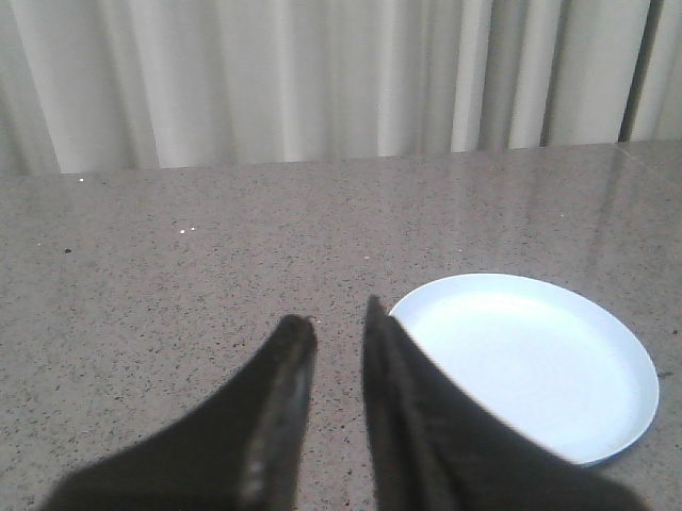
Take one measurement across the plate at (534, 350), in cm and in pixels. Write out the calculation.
True size ~ 18.0 cm
Opposite edges: (433, 282), (645, 428)
Apparent size = sqrt((645 - 433)**2 + (428 - 282)**2) = 257 px
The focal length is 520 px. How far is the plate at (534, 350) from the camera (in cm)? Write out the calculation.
Depth = focal length * true size / apparent size = 520 * 18.0 / 257 = 36.4 cm
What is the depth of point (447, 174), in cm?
67.7
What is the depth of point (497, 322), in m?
0.426
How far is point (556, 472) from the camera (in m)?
0.062
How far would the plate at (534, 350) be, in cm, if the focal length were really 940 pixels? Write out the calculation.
Depth = focal length * true size / apparent size = 940 * 18.0 / 257 = 65.8 cm
